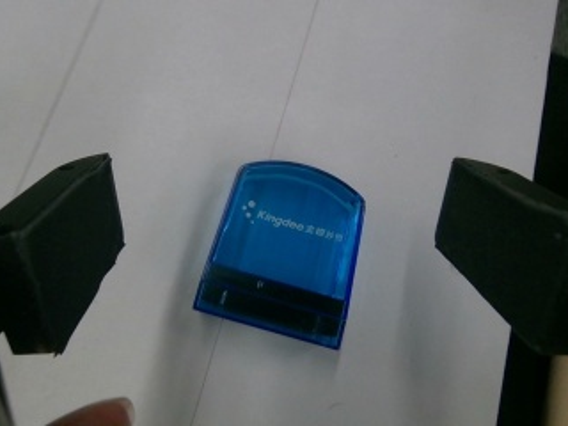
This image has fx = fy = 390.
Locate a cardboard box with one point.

Not found.

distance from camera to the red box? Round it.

Red box not visible.

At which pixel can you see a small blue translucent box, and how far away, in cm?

column 281, row 251, 13 cm

